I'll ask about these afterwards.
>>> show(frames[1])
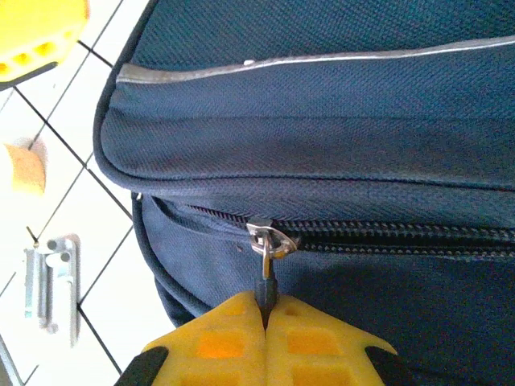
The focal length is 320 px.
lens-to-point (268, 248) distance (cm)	8.3
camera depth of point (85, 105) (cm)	35.0
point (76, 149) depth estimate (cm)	34.3
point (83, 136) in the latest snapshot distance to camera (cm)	34.2
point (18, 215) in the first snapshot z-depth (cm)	33.6
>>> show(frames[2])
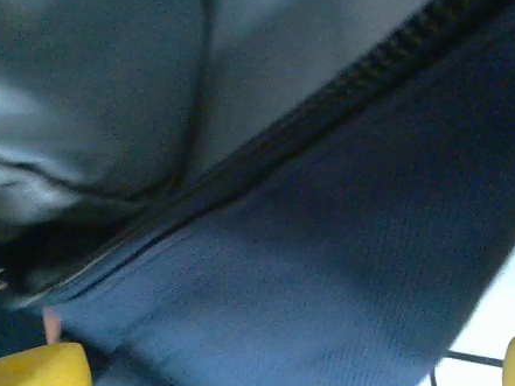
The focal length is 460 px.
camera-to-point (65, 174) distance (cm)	16.9
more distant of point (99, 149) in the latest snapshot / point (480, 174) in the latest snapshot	point (99, 149) in the latest snapshot
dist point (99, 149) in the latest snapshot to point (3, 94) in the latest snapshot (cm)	4.1
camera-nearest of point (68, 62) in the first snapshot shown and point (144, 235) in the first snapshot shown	point (144, 235) in the first snapshot shown
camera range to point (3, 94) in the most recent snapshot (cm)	14.8
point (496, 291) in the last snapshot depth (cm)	19.5
